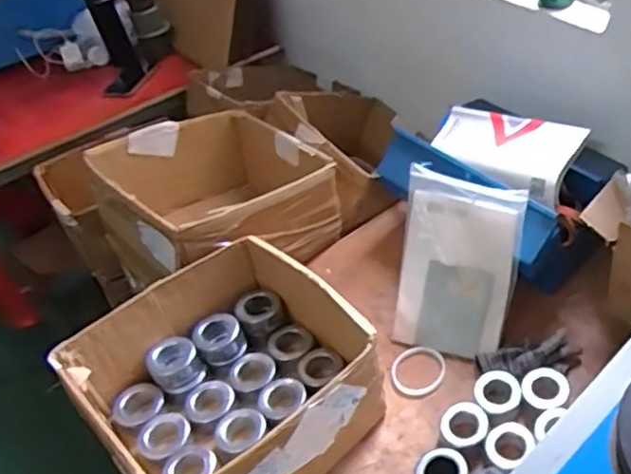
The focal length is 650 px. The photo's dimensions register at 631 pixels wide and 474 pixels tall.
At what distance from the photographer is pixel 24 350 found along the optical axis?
2016mm

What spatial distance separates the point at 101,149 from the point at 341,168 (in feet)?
1.312

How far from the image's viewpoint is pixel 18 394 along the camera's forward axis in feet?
6.582

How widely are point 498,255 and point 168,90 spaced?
37.46 inches

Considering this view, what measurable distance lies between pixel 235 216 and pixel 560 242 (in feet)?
1.651

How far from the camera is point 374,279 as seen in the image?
1.148m

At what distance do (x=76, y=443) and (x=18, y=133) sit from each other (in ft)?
3.047

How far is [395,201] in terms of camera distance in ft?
4.114

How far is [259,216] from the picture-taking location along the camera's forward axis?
1064mm

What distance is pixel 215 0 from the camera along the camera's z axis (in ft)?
5.596

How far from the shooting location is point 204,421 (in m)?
0.965

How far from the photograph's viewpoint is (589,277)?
40.67 inches

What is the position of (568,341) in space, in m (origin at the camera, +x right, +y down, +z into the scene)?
(0.387, 0.160, 0.929)

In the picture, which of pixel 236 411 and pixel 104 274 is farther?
pixel 104 274

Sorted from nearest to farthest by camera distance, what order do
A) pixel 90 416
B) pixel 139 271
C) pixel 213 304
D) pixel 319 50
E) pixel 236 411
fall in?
pixel 90 416, pixel 236 411, pixel 213 304, pixel 139 271, pixel 319 50

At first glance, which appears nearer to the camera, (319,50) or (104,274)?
(104,274)

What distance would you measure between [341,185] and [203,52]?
32.22 inches

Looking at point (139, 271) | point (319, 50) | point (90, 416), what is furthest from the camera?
point (319, 50)

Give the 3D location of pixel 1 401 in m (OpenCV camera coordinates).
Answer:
(-0.843, 0.462, 2.018)

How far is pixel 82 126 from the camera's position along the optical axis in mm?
1566

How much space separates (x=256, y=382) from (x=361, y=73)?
41.58 inches

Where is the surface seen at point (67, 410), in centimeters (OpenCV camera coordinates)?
(-67.6, 49.8, 201.7)

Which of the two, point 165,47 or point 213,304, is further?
point 165,47
